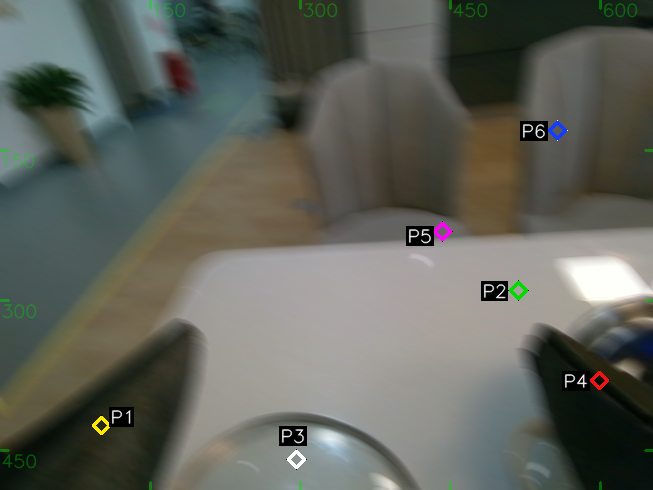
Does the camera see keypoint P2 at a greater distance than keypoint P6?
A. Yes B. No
B. No
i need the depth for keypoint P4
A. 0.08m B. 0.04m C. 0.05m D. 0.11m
A. 0.08m
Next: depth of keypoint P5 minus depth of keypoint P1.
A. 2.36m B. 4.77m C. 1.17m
C. 1.17m
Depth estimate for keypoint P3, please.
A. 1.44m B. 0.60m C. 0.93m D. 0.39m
D. 0.39m
